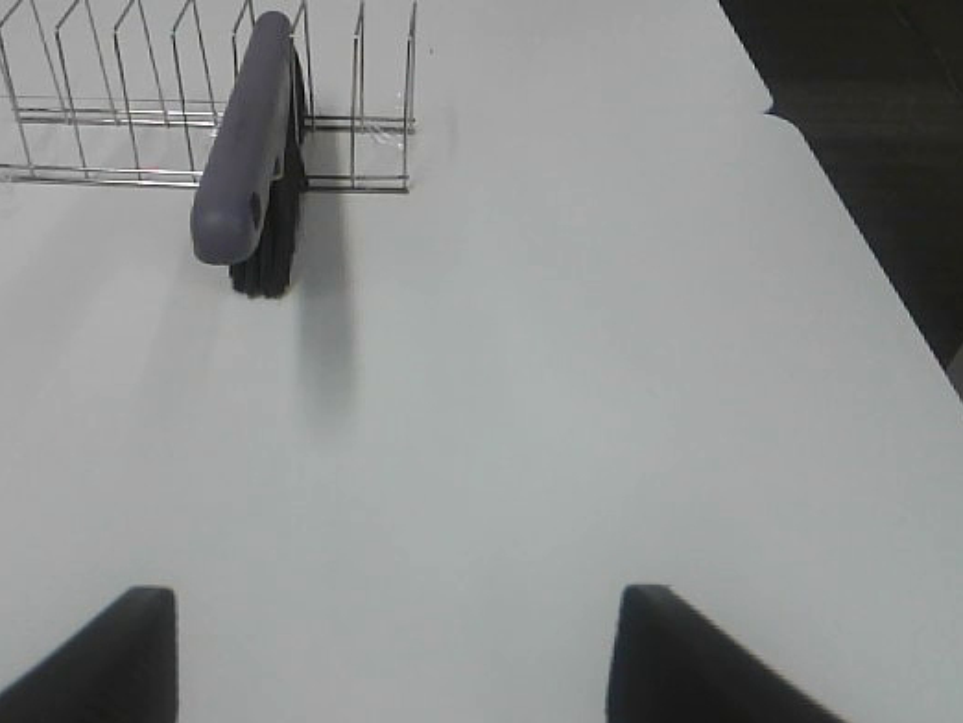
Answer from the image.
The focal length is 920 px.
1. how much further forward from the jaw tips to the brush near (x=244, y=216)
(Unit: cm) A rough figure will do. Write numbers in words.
Twenty-nine centimetres.
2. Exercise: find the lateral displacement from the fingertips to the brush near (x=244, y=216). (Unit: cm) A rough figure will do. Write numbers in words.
Left: six centimetres.
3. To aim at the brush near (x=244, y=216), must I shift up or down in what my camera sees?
Up.
